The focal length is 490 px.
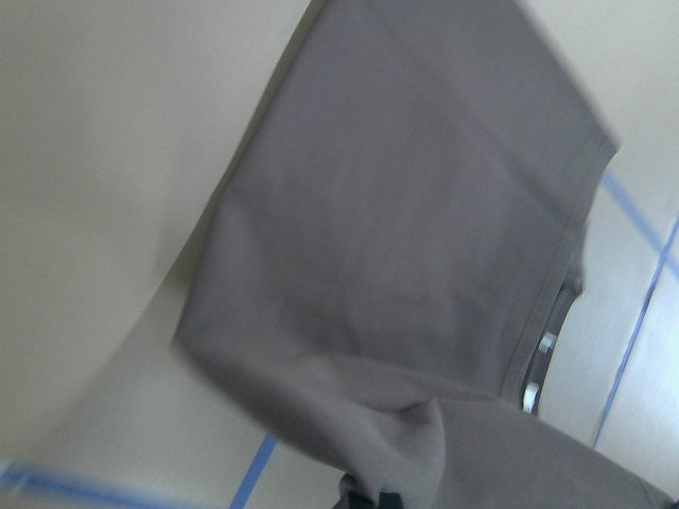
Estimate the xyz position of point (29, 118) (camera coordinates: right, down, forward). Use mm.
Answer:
(-150, -67, 237)

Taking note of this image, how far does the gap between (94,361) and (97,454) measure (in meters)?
0.054

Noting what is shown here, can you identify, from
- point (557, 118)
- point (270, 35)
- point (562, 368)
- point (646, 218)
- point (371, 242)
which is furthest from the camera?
point (646, 218)

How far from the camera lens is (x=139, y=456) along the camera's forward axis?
28.6 centimetres

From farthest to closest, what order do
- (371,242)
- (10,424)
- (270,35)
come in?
(371,242) → (270,35) → (10,424)

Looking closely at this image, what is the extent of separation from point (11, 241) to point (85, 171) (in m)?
0.049

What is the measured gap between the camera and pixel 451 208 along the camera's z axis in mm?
374

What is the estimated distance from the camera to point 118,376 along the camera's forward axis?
27.4 centimetres

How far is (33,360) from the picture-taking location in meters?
0.252

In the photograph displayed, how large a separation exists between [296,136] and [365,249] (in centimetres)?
8.8

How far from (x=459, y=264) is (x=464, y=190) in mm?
58

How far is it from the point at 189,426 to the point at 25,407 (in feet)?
0.288

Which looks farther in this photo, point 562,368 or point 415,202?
point 562,368

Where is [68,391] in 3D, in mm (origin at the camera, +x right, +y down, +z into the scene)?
(-145, 72, 262)

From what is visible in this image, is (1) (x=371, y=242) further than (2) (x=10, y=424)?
Yes

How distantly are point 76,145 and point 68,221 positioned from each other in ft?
0.126

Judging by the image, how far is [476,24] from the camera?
14.39 inches

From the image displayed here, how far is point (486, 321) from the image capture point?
409 millimetres

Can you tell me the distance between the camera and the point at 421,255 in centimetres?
36.2

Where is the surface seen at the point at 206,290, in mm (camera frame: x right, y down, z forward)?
(-76, 19, 282)

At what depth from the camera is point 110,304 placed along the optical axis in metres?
0.267

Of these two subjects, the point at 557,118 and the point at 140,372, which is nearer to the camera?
the point at 140,372

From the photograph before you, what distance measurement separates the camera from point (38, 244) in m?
0.246
